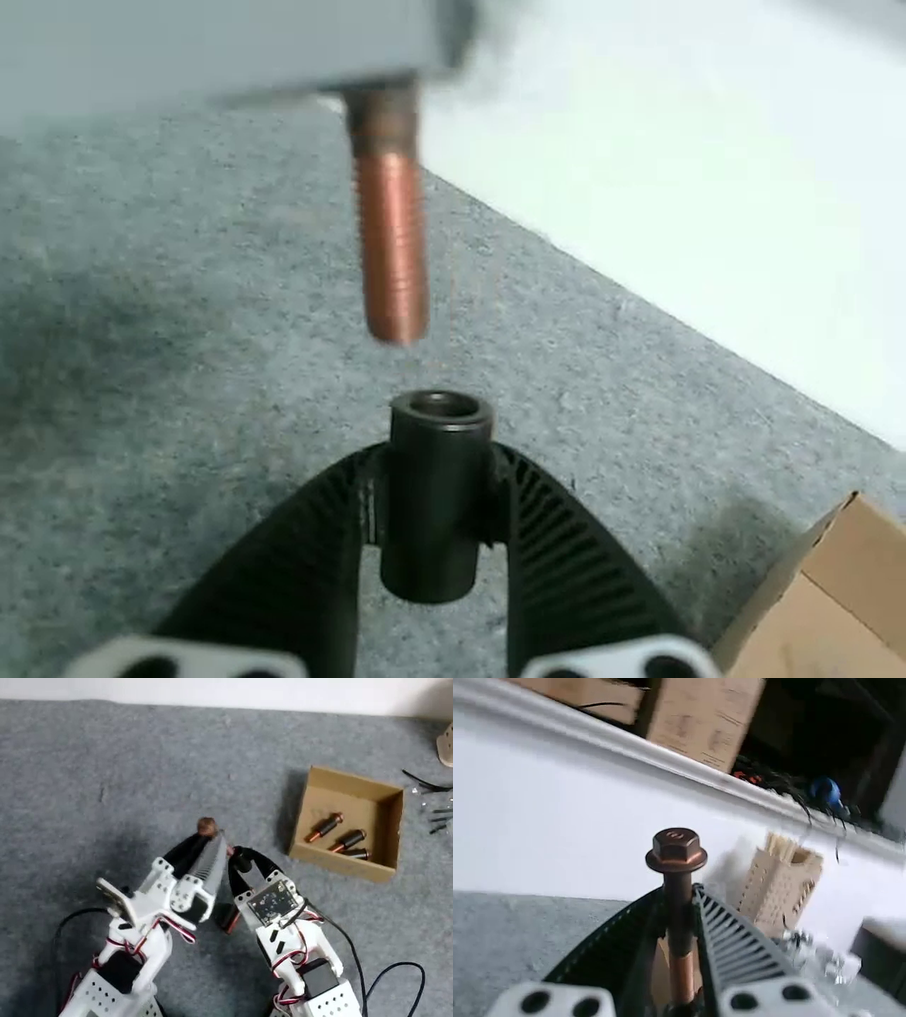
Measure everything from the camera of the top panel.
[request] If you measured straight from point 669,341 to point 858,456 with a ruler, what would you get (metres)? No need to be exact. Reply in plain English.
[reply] ~0.13 m
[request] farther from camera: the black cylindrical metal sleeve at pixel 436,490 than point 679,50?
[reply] no
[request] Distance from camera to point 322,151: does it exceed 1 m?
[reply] no
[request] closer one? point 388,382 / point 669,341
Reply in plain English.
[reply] Pretty sure it's point 388,382.
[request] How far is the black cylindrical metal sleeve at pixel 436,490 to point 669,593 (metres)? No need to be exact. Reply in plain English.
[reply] Roughly 0.19 m in a straight line.
